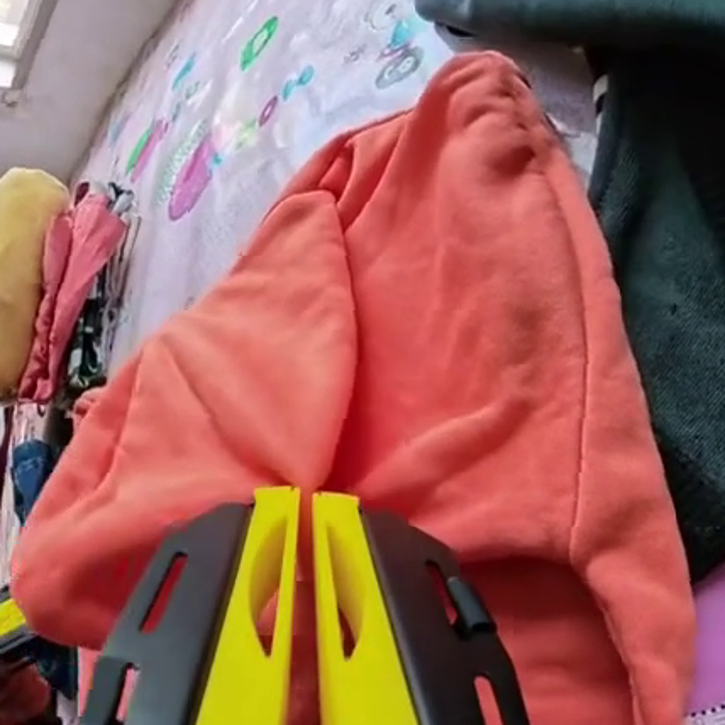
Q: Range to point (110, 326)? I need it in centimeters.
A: 81.6 centimeters, roughly.
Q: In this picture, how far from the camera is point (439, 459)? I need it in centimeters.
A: That's 22.5 centimeters.
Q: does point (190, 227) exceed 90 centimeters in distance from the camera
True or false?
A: false
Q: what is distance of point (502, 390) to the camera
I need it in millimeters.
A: Approximately 213 millimeters.
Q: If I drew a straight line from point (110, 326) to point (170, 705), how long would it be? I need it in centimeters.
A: About 88.9 centimeters, straight-line.
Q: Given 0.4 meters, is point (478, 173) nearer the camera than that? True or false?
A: true
